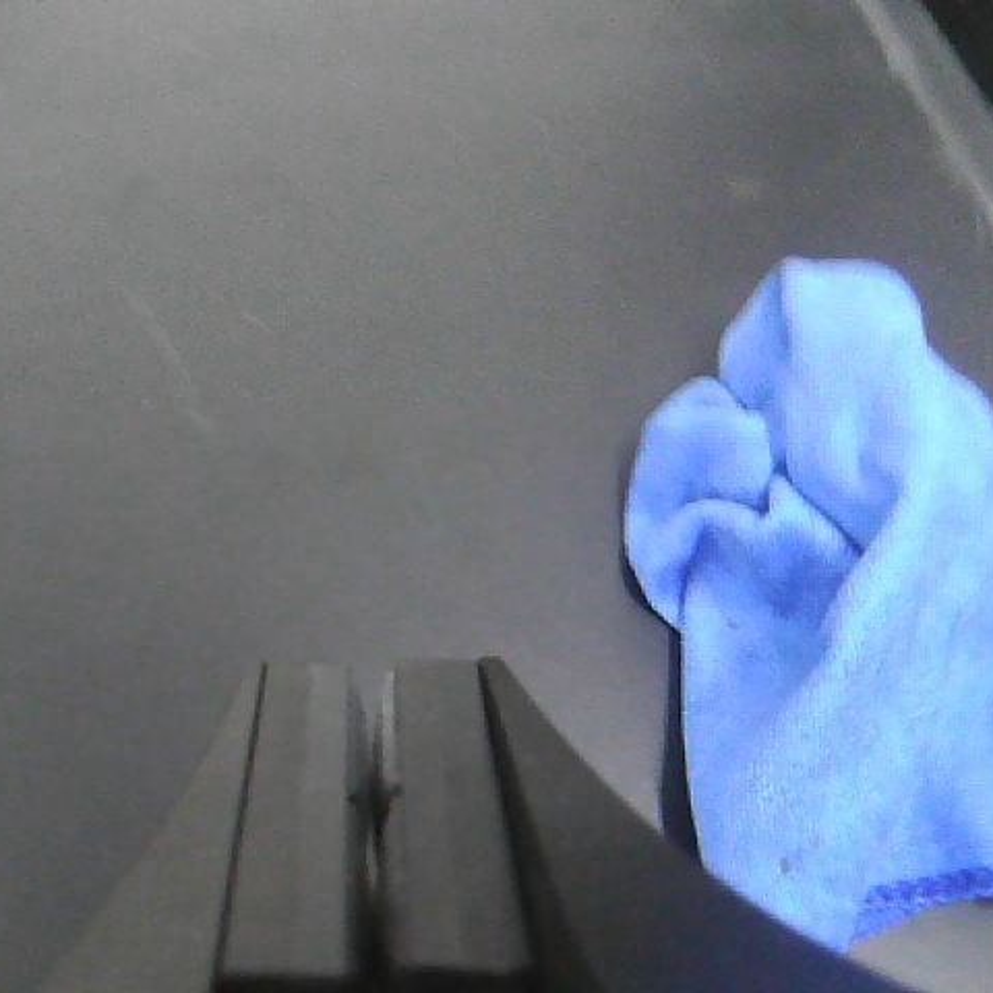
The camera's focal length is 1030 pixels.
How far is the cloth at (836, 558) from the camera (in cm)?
24.2
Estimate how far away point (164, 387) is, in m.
0.319
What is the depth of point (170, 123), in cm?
39.0
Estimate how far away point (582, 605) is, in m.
0.269
